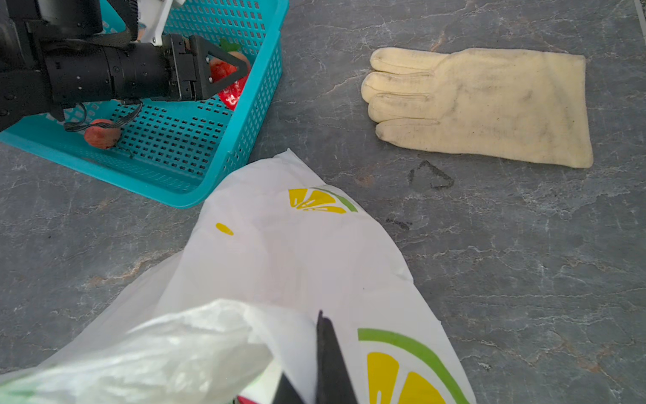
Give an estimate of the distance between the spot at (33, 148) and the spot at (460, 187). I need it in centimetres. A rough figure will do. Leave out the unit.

49

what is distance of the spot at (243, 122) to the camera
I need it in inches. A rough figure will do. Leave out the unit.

11

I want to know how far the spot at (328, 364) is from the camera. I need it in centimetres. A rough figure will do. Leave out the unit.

7

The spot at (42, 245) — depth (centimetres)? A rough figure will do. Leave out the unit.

42

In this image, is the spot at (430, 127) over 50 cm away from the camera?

No

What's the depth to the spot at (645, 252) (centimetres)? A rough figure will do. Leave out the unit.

29

